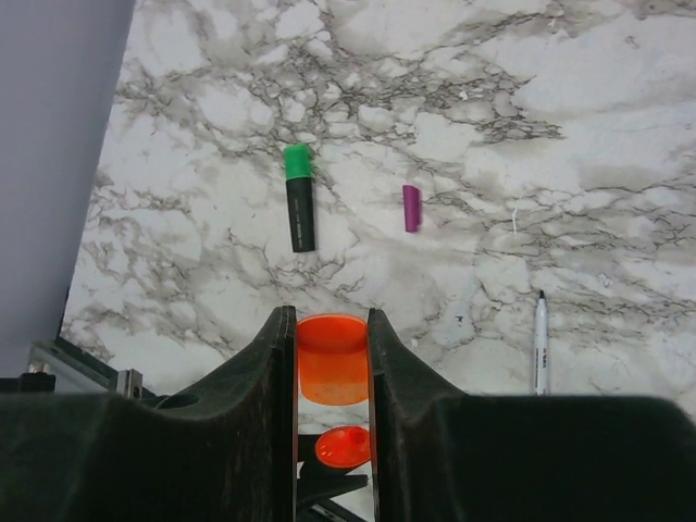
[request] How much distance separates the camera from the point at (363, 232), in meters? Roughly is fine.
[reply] Approx. 0.41 meters.
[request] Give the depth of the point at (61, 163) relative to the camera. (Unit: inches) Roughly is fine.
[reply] Approx. 23 inches.
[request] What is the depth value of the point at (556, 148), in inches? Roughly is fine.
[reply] Approx. 13 inches.
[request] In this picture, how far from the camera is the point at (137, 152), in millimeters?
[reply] Approx. 542 millimeters.
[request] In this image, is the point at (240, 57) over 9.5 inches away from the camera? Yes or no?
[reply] Yes.
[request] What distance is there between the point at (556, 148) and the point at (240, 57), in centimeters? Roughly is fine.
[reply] Approx. 35 centimeters.
